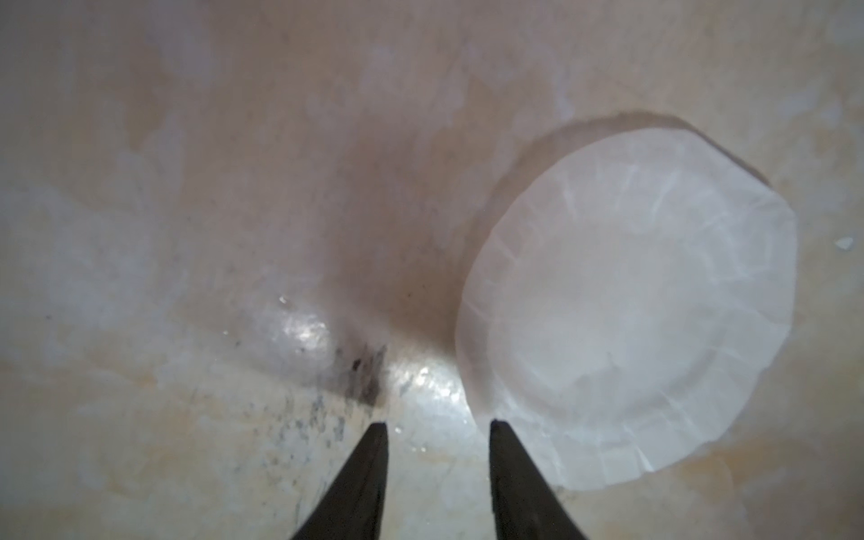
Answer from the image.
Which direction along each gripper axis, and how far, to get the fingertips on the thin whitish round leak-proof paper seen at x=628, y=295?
Right: 66 millimeters, up: 32 millimeters, forward: 27 millimeters.
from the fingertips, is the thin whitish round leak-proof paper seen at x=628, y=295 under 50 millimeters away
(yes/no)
No.
